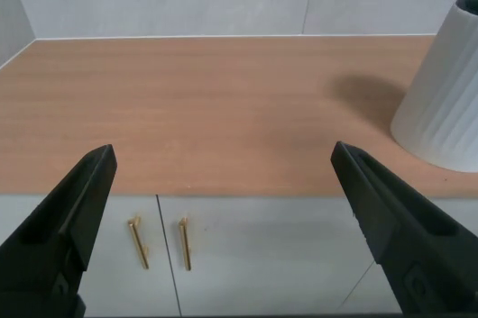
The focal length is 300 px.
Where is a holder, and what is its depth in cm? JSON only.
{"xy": [453, 90], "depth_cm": 36.4}
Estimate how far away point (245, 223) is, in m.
0.466
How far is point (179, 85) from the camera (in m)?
0.630
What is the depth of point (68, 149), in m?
0.475
